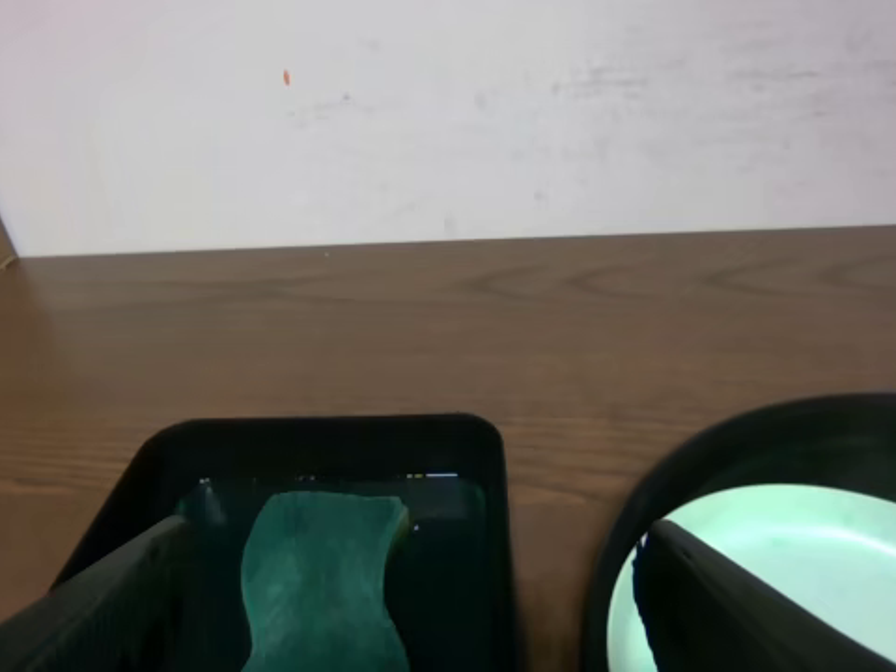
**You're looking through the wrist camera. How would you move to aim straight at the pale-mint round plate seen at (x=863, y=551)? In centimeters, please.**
right by 19.6 cm, down by 12.9 cm

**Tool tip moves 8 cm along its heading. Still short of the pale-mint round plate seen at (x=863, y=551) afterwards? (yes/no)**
yes

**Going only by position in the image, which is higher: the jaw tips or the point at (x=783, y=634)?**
the jaw tips

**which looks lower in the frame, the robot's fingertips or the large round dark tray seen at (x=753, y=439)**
the robot's fingertips

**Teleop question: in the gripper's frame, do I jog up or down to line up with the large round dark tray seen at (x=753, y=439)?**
down

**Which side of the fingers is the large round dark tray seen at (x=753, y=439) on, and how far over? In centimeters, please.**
right by 17.9 cm

